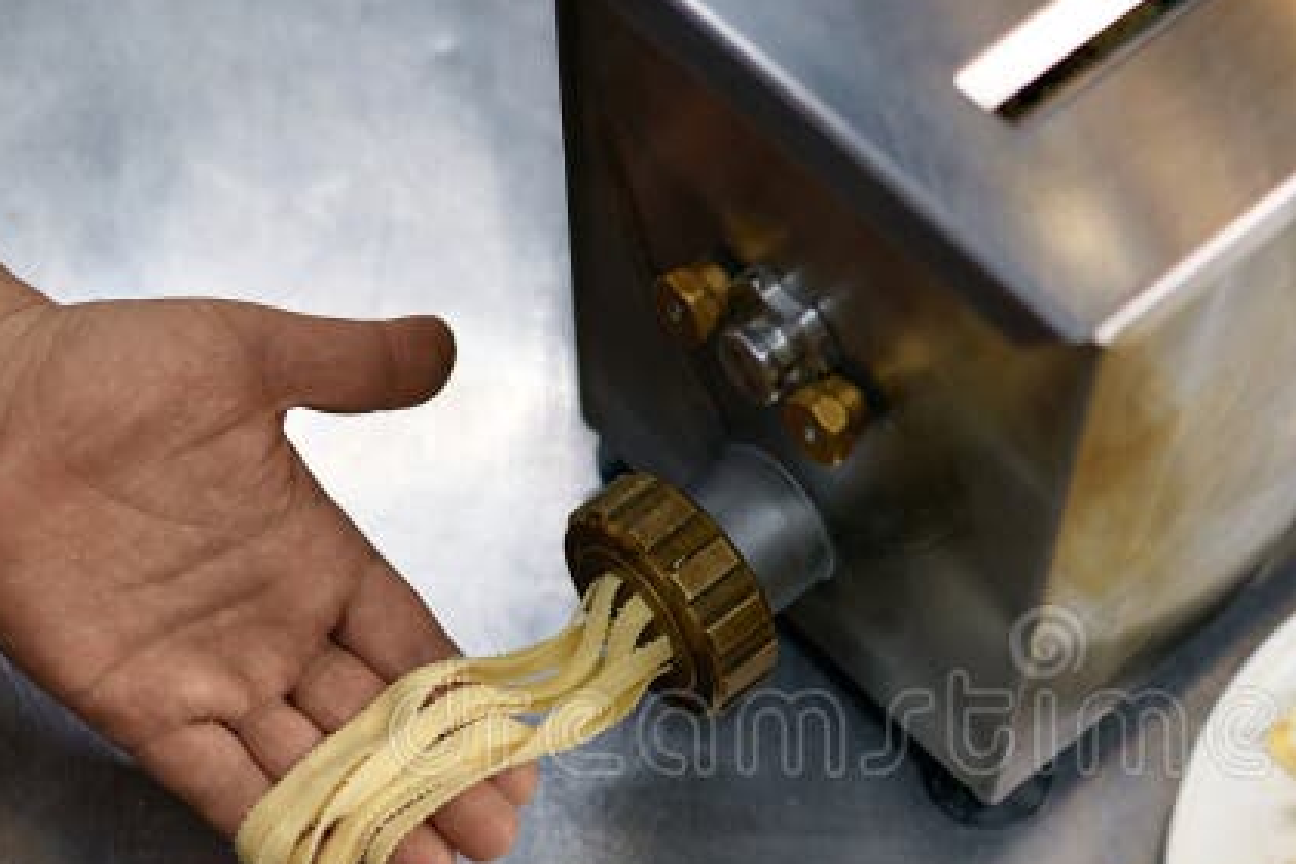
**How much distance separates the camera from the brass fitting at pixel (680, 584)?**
about 822 mm

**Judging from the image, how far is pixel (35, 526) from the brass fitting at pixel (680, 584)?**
about 169 mm

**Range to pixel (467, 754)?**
about 842 mm

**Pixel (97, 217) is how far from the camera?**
about 976 mm

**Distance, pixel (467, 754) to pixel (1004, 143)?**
about 218 mm

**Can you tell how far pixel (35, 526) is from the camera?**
about 854 mm

